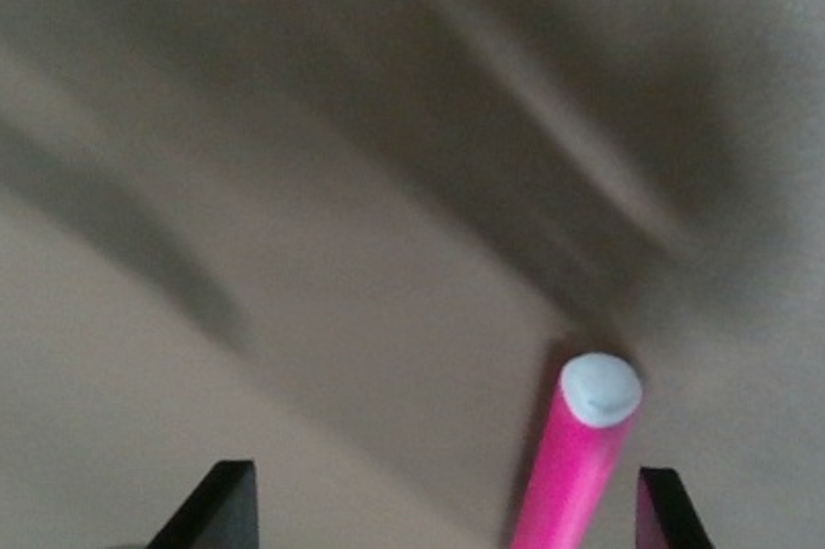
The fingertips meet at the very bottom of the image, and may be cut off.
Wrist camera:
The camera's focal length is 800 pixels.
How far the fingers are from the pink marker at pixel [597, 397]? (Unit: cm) 4.7
